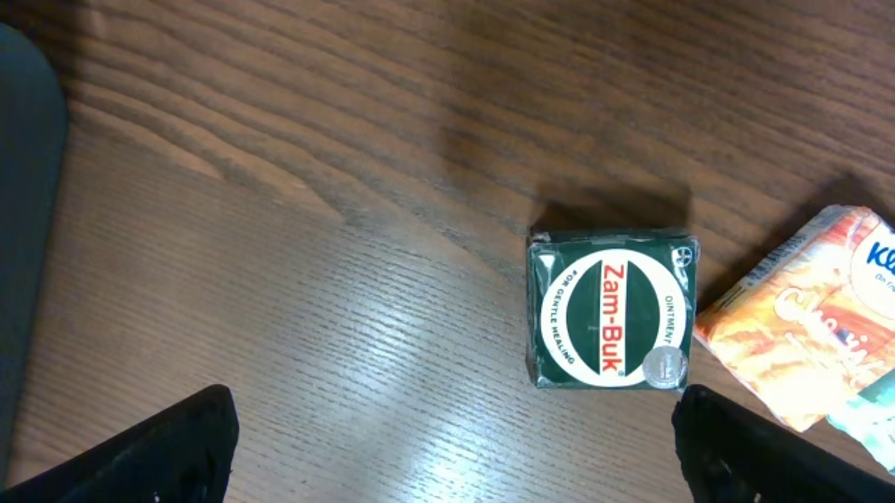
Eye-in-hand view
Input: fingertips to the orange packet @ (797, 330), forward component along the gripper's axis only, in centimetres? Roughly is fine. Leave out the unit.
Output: 7
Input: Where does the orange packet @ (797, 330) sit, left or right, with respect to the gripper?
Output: right
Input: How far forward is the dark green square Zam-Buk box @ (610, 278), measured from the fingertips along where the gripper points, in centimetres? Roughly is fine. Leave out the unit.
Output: 8
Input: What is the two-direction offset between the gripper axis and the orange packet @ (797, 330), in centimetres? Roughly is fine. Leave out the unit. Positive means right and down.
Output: [13, 3]
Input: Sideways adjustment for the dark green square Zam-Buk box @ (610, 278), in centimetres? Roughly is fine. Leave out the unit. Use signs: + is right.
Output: 6
